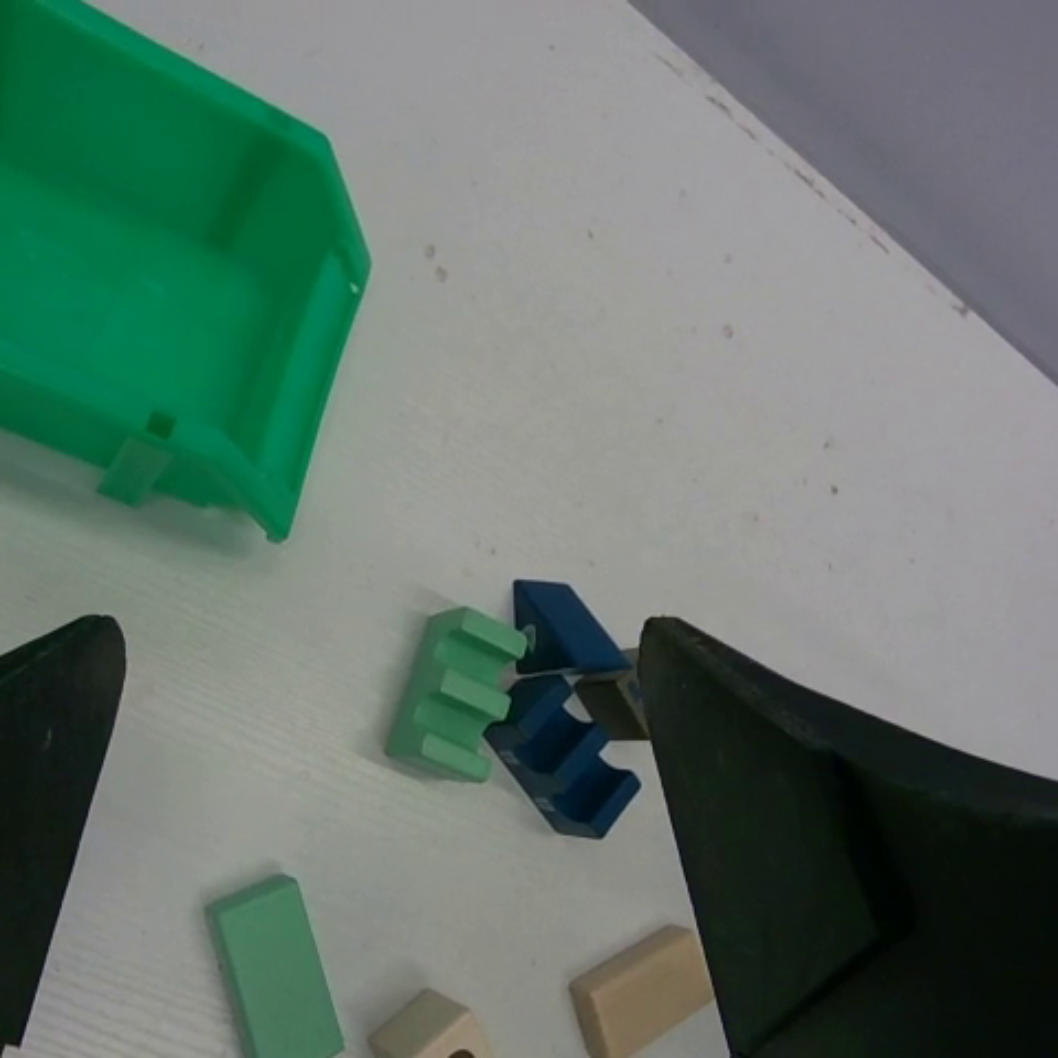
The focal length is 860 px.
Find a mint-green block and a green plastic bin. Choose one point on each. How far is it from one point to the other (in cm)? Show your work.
Mint-green block: pixel (452, 699), depth ≈ 31.7 cm
Green plastic bin: pixel (1, 210), depth ≈ 30.6 cm
Gap in the image plane ≈ 24.1 cm
Depth gap = 31.7 - 30.6 = 1.1 cm
Distance = √(gap in the image plane² + depth gap²) = √(24.1² + 1.1²) = 24.1 cm
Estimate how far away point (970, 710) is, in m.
0.505
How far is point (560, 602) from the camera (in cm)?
36.7
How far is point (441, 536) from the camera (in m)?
0.362
